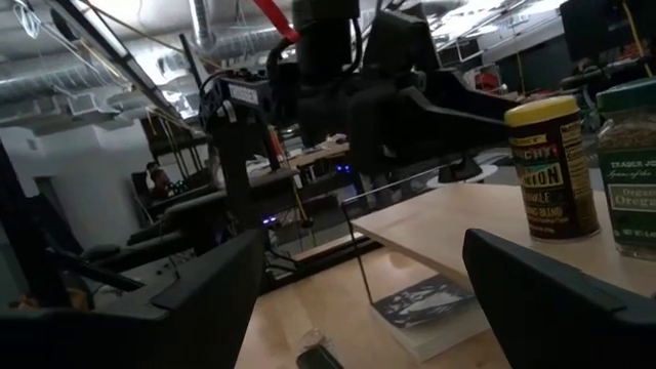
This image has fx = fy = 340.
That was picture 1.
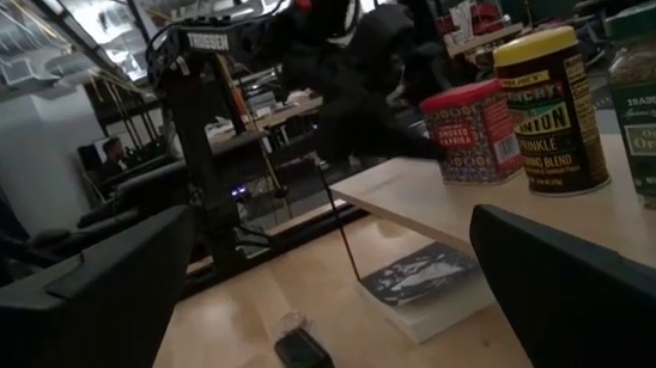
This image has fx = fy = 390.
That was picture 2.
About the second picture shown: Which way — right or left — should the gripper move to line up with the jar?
right
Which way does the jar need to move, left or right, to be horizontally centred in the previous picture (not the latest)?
left
